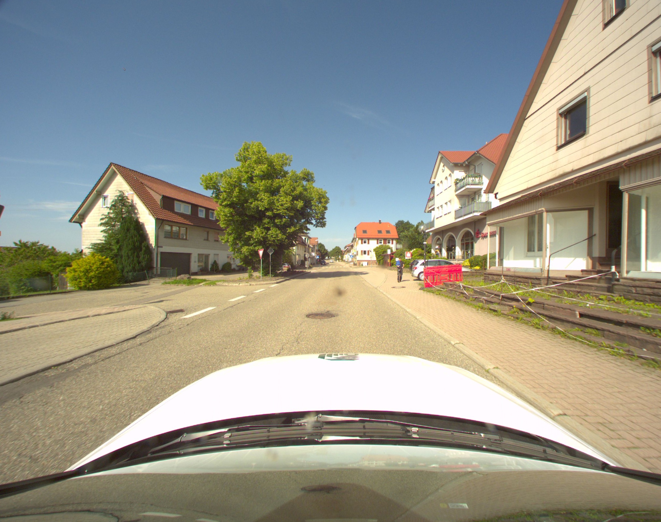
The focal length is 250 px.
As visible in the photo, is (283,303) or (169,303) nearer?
(283,303)

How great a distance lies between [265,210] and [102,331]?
1412 cm

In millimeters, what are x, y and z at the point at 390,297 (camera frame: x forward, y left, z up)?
(10179, -2272, -1554)

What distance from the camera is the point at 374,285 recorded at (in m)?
16.1

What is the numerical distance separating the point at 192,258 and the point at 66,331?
24162 millimetres

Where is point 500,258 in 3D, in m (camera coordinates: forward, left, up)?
(11.24, -7.51, 0.05)

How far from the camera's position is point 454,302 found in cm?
848

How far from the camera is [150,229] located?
2349 cm

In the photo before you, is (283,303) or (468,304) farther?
(283,303)

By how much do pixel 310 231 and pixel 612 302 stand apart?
65.0 feet

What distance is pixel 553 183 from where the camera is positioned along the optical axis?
859 cm

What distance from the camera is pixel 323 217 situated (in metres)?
23.6

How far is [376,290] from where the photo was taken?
1346 cm

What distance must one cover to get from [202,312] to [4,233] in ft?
19.2

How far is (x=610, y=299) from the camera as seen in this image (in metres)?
5.60

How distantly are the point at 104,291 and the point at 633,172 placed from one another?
24.7 m

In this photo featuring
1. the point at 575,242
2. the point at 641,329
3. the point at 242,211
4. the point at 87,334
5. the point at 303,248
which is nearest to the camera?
the point at 641,329

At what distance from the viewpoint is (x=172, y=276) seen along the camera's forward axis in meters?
25.4

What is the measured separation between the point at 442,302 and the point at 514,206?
442 cm

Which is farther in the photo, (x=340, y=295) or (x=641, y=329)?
(x=340, y=295)

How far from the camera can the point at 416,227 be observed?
39.0 meters

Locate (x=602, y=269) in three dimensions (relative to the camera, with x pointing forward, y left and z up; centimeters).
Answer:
(699, -756, -26)

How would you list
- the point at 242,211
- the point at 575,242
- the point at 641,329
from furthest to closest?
the point at 242,211 → the point at 575,242 → the point at 641,329
